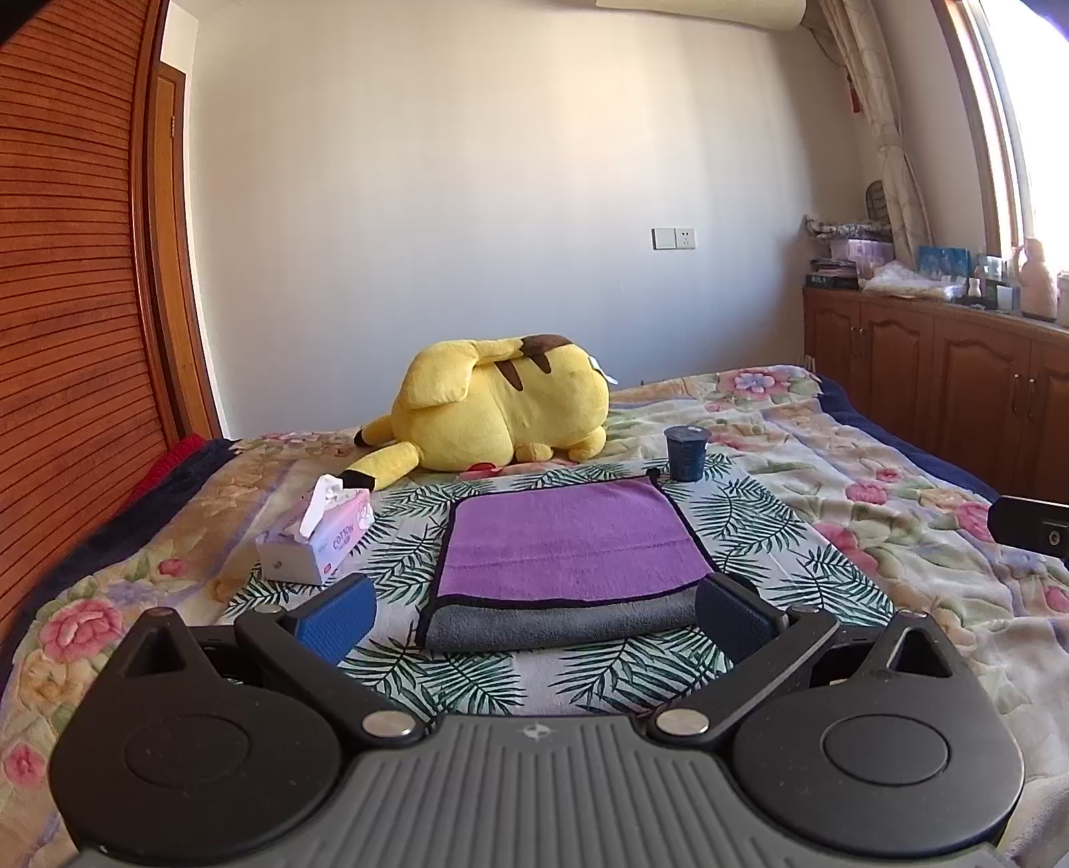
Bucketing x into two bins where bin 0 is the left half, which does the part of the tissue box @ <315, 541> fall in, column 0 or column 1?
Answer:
Column 0
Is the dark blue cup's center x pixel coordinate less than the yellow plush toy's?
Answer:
No
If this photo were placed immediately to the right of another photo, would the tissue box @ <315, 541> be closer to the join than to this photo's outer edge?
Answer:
Yes
